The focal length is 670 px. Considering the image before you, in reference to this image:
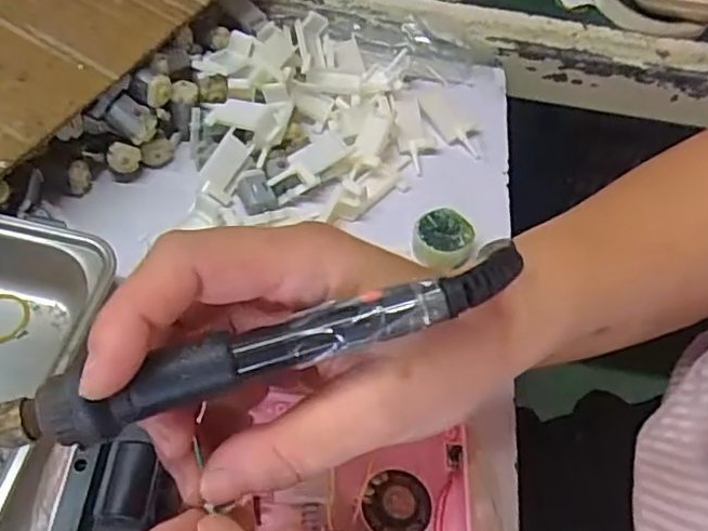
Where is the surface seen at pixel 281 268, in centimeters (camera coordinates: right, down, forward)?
(-2.0, 0.1, 18.5)

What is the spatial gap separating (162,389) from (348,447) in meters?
0.06

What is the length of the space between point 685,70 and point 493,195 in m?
0.20

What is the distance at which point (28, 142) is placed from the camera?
33.6 cm

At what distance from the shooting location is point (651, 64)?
1.682 ft

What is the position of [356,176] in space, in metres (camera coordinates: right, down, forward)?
(0.001, -0.056, 0.425)

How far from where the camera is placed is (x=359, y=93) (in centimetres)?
44.4

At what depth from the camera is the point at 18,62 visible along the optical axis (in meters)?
0.36

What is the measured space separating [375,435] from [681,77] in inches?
17.35

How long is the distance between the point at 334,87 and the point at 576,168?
0.802 feet

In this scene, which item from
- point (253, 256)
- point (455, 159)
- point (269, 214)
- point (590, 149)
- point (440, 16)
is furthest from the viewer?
point (590, 149)

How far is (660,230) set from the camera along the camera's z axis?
306mm

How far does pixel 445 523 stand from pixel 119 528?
0.13 metres

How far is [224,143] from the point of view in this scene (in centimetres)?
40.4

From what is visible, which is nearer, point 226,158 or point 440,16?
point 226,158

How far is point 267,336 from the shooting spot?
0.18 m

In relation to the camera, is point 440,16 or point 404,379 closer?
point 404,379

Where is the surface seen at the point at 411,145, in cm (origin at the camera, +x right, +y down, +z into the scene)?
(3.7, -7.8, 44.0)

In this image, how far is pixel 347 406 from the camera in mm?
194

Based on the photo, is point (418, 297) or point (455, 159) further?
point (455, 159)

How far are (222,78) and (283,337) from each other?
0.904 feet

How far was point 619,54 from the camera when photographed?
515 millimetres

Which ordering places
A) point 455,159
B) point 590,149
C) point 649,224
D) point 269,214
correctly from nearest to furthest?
point 649,224, point 269,214, point 455,159, point 590,149
